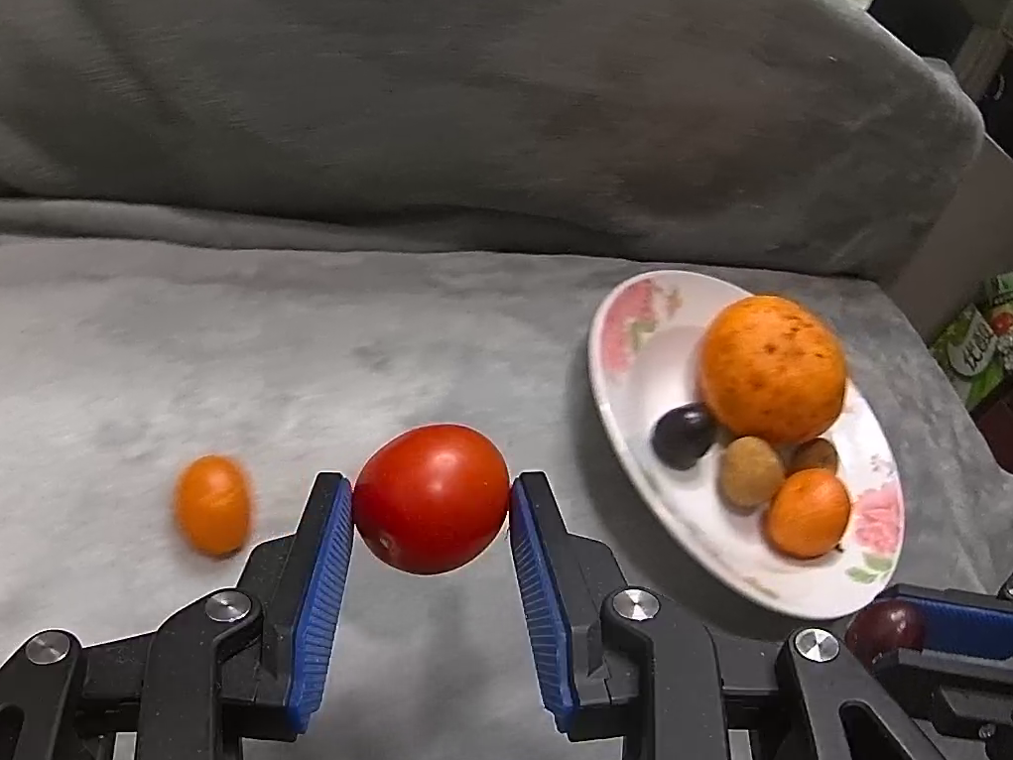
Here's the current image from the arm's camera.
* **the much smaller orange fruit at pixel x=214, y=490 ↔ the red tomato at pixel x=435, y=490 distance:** 8.1 cm
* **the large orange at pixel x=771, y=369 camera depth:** 22.1 cm
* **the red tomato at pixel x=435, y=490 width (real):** 3.2 cm
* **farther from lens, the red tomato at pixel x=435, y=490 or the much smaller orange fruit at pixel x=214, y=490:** The much smaller orange fruit
